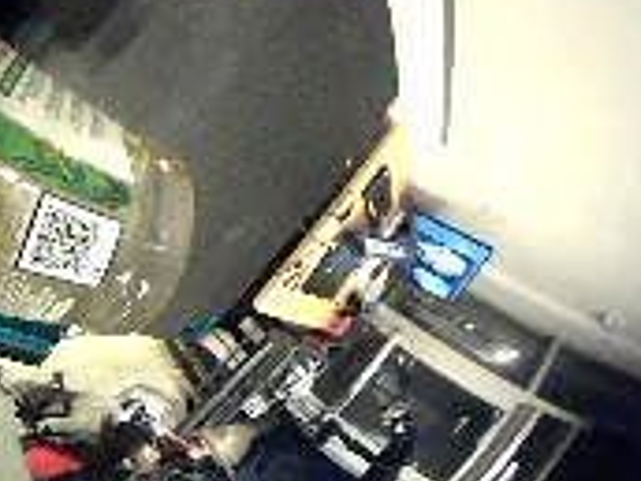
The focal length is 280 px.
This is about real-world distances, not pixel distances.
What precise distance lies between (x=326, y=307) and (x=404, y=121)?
757 millimetres

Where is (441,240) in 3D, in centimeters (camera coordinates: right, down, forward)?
(58.9, 2.1, 136.2)

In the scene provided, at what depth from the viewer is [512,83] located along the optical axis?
1.726 feet

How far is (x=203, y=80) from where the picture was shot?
31.4 centimetres

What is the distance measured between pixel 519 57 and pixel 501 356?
7.361ft

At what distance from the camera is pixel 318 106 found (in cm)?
51.8

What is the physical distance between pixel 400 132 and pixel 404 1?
439 millimetres

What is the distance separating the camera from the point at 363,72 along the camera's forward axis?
22.62 inches

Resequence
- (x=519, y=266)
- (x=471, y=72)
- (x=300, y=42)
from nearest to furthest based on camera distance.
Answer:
1. (x=300, y=42)
2. (x=471, y=72)
3. (x=519, y=266)

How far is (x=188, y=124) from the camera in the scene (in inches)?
13.27

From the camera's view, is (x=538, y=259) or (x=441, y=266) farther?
(x=441, y=266)

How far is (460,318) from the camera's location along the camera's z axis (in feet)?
7.474

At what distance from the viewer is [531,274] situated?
1176 millimetres

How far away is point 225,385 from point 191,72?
2.941 feet

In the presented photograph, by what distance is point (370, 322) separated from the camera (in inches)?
87.68

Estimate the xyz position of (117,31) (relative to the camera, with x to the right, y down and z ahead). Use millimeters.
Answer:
(-223, -209, 199)

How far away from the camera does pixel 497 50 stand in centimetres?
47.5

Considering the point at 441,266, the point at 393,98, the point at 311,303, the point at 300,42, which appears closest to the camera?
the point at 300,42

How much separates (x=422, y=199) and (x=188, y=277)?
1.048 meters

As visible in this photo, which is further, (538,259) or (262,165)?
(538,259)

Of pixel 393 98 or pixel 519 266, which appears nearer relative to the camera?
pixel 393 98

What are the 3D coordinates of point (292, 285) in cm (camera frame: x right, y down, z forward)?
(-7.7, 12.9, 82.3)

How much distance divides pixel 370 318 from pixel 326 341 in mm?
731
